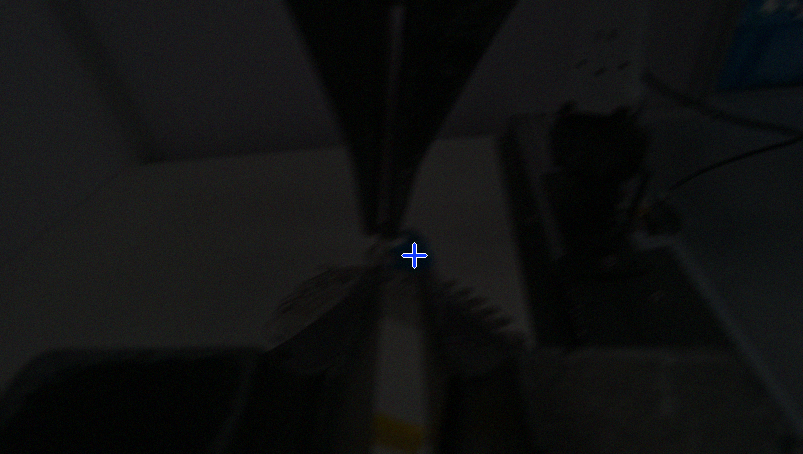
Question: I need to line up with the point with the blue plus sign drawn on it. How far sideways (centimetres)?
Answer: 0.6 centimetres right

